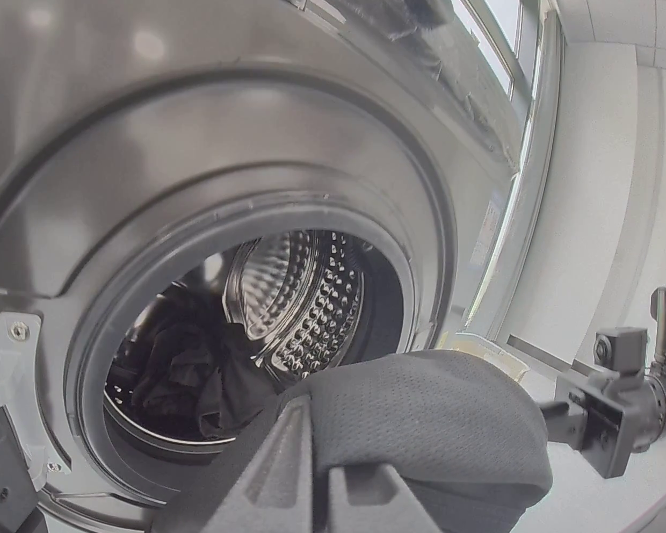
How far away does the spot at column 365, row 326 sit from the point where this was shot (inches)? 14.2 in
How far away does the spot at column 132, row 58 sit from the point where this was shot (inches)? 3.2 in
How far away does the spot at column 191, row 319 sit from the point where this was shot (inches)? 17.2 in
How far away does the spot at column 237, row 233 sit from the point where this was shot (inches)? 5.8 in
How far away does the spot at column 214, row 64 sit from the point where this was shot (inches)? 4.1 in
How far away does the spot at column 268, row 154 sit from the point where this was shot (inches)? 5.8 in
